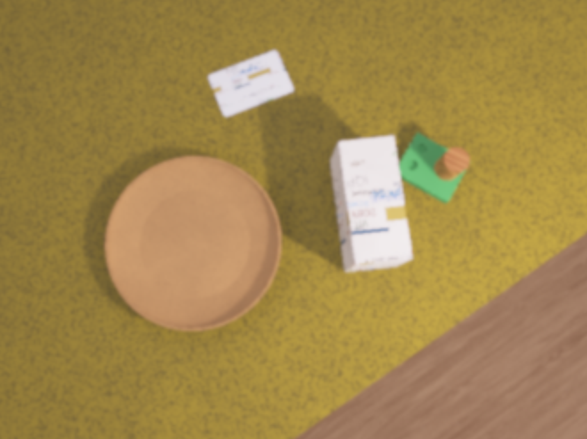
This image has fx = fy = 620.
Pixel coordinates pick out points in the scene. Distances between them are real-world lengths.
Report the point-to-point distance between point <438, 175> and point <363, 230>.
13cm
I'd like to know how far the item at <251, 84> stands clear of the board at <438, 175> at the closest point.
15cm
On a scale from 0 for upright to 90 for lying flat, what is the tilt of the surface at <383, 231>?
90 degrees
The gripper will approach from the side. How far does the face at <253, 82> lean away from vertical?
90 degrees
